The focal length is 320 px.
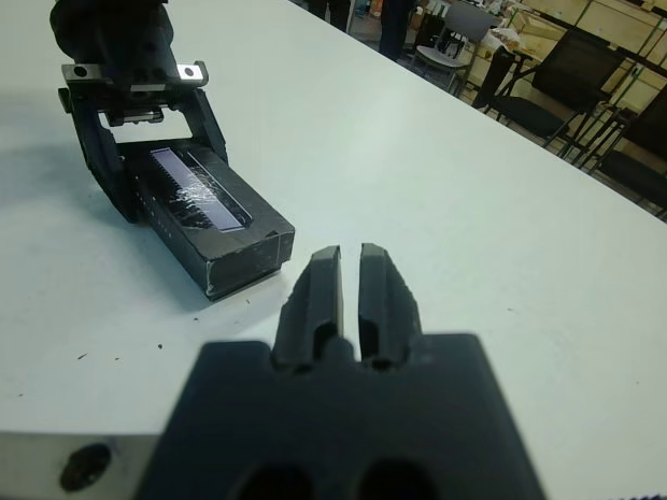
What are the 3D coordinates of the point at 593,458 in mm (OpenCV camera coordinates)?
(140, 112, 157)

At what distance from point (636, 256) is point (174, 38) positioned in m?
0.610

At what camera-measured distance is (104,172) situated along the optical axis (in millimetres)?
188

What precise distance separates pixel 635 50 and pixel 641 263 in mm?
2486

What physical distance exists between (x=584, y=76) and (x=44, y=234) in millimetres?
2654

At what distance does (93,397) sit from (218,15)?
627 mm

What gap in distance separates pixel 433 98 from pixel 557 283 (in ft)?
1.261

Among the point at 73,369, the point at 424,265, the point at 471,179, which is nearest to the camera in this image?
the point at 73,369

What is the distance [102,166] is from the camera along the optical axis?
0.618 feet

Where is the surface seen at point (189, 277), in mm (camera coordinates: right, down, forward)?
(-81, 16, 183)

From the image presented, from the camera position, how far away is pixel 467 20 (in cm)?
227.3

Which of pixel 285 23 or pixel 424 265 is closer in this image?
pixel 424 265

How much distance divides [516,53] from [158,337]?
8.894ft

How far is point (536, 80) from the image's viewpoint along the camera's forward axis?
6.960 ft

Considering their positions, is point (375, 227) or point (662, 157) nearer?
point (375, 227)

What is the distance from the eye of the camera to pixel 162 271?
18.2 centimetres

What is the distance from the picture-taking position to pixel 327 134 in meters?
0.347

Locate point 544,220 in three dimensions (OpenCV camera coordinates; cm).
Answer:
(22.2, -3.1, 32.6)

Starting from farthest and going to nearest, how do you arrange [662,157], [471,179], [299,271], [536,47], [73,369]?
[536,47], [662,157], [471,179], [299,271], [73,369]

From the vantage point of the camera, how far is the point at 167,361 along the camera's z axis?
0.486 ft

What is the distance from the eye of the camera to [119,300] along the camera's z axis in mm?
164

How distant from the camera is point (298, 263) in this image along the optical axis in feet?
0.685

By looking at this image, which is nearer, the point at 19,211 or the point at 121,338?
the point at 121,338
